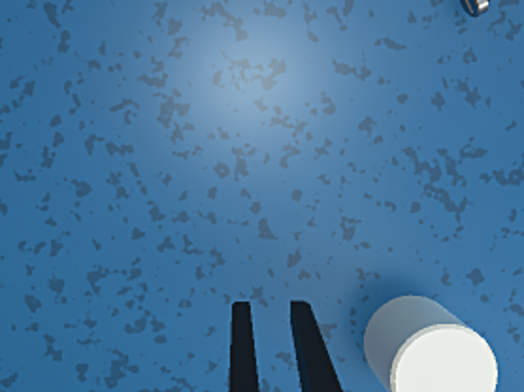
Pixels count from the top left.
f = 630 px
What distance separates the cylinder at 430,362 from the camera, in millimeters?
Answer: 215 mm
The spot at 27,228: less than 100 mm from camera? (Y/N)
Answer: N
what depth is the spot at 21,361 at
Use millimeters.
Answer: 231 mm
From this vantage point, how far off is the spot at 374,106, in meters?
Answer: 0.234 m
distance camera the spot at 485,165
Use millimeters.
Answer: 243 mm
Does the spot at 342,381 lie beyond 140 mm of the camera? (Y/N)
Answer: Y
